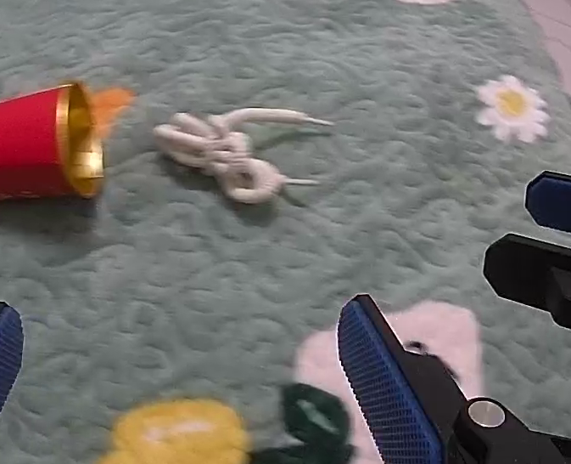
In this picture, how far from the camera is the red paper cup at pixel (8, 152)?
23.0 cm
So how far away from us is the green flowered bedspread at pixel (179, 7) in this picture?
38.6 cm
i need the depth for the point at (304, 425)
23.9 cm
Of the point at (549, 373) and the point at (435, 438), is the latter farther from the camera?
No
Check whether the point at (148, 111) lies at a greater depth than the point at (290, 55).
No
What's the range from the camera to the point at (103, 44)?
35.4 cm
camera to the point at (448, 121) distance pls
36.5 cm
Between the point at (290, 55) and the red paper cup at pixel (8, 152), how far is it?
22.1 cm
